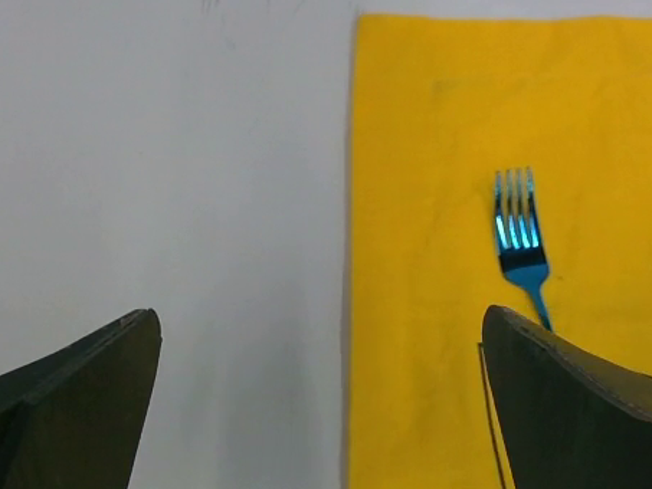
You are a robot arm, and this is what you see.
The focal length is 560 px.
Depth-wise, the mat near <423, 222> exceeds point <87, 446> by 184 millimetres.
Between point <554, 78> and point <114, 344>, the one closer to the camera is point <114, 344>.
Comparing point <167, 435> and point <323, 12>, the more distant object is point <323, 12>.
The fork near <521, 238> lies at a distance from the mat near <423, 222> of about 49 millimetres.
